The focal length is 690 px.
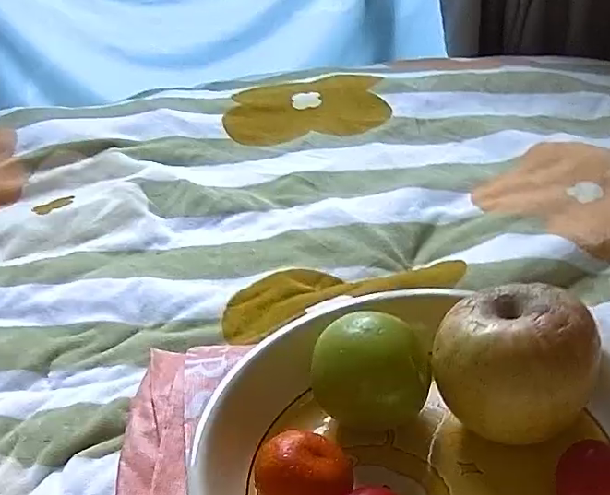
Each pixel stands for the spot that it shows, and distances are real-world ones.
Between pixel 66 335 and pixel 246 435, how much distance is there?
478 mm

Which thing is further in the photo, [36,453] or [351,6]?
[351,6]

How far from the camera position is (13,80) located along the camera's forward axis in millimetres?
1443

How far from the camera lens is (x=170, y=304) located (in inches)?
28.74

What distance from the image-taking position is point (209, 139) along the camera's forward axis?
3.365 feet

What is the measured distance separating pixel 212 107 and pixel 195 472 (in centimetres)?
93.1

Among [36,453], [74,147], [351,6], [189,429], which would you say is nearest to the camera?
[189,429]

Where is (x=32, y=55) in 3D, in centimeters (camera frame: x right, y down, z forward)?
(-61.4, -44.7, 142.7)

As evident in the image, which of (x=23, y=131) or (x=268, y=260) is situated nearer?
(x=268, y=260)

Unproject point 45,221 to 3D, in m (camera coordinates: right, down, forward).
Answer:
(-0.352, -0.044, 0.890)

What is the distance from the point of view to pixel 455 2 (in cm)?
143.2

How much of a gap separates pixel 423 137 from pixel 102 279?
1.626ft

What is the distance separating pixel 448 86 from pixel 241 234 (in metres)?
0.494

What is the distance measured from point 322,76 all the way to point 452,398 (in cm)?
99.4

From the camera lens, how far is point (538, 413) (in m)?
0.251

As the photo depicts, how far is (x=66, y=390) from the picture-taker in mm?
632

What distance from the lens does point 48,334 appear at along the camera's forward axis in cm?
70.7

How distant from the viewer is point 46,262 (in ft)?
2.688

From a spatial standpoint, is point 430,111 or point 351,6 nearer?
point 430,111

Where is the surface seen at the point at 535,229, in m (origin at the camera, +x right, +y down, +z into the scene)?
(0.265, -0.025, 0.769)

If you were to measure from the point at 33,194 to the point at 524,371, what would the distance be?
34.75 inches

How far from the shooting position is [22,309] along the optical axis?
2.458 feet

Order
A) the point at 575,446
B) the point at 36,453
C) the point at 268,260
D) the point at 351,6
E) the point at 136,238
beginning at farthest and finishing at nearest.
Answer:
the point at 351,6 > the point at 136,238 > the point at 268,260 > the point at 36,453 > the point at 575,446
